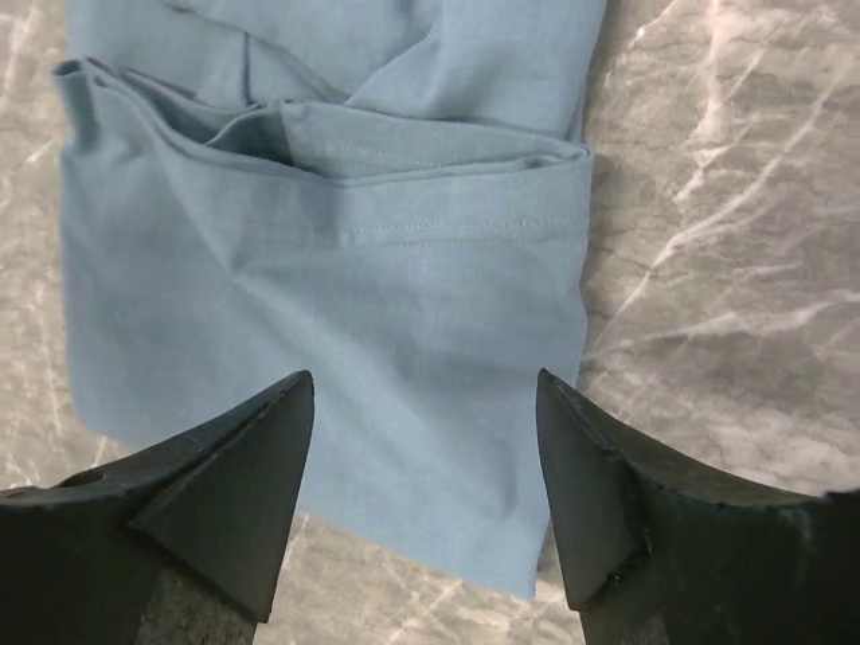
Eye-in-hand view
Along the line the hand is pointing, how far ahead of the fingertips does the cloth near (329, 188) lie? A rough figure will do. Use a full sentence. Projected onto the approach axis, the distance from the fingertips to the cloth near (329, 188) comes to 0.08 m.
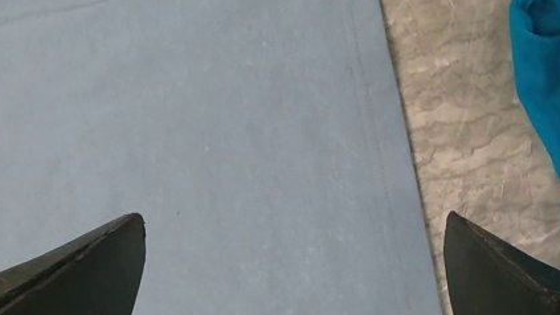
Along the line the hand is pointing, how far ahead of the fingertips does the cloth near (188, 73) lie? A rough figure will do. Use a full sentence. Projected onto the approach axis, the distance from the fingertips to the cloth near (188, 73) comes to 0.16 m.
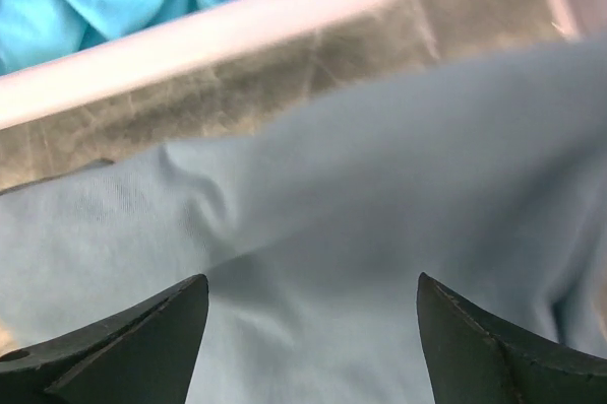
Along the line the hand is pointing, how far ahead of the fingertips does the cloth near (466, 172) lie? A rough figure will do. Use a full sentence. Projected onto the approach axis, the distance from the fingertips to the cloth near (466, 172) comes to 0.07 m.
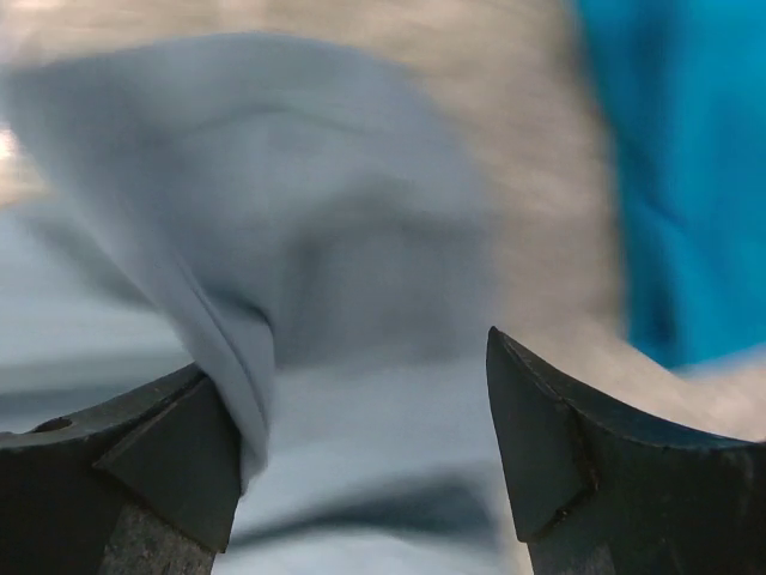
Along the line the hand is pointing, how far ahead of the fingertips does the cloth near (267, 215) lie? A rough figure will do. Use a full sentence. Projected onto the approach axis, the distance from the fingertips to the cloth near (267, 215) comes to 0.03 m.
